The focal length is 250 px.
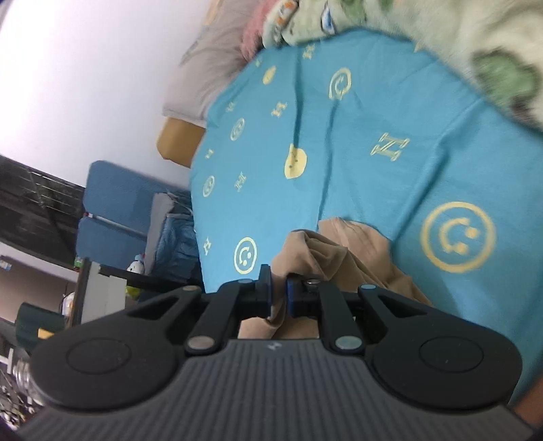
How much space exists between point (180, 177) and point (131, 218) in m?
0.41

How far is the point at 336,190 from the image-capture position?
353 mm

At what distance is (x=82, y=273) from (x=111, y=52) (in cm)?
103.5

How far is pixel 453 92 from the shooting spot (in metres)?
0.23

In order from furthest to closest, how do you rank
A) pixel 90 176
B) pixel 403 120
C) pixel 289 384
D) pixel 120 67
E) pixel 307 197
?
pixel 90 176, pixel 120 67, pixel 307 197, pixel 403 120, pixel 289 384

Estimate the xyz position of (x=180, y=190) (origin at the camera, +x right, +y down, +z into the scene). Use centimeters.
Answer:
(-57.2, -11.6, 142.0)

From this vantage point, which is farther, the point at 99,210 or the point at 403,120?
the point at 99,210

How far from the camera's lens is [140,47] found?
91.0cm

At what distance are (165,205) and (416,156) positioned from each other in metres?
1.16

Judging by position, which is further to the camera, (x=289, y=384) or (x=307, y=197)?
(x=307, y=197)

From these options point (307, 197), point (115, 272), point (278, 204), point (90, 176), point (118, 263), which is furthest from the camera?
point (118, 263)

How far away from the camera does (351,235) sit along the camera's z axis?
0.26 metres

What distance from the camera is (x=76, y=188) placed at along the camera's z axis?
120.4cm

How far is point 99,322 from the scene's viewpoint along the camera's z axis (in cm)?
5.5

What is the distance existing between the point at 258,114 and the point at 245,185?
0.727 ft

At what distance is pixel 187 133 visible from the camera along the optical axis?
1.10 metres

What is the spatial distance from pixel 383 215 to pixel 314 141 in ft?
0.68

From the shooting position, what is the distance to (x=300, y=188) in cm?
41.5

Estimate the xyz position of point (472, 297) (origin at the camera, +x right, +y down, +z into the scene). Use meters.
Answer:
(0.179, 0.080, 0.168)

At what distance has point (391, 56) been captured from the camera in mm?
333

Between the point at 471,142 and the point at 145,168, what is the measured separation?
1.46m

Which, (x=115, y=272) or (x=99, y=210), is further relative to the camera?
(x=99, y=210)

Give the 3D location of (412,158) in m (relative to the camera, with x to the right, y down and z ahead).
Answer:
(0.166, -0.063, 0.270)
